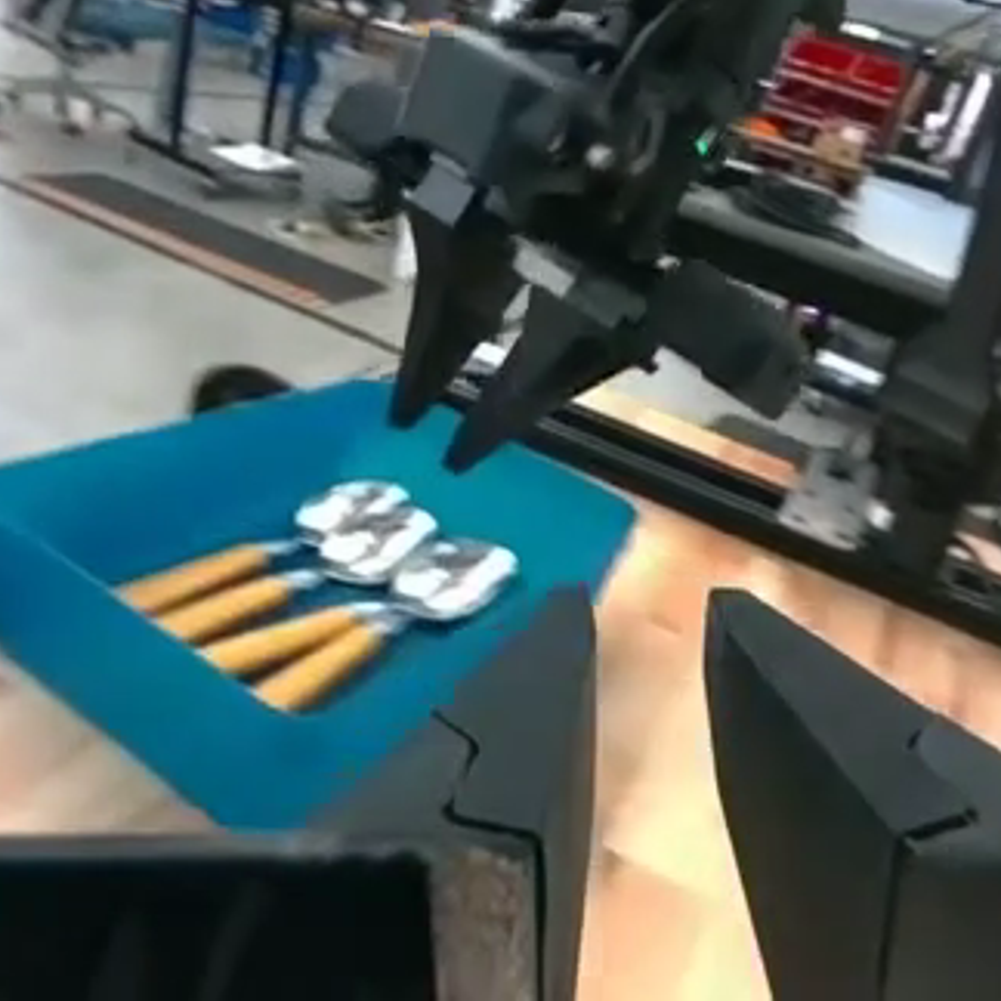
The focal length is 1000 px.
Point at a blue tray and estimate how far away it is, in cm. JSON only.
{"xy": [103, 511], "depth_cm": 43.6}
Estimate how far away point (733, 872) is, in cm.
39.0
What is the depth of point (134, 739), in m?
0.355
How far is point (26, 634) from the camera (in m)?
0.373
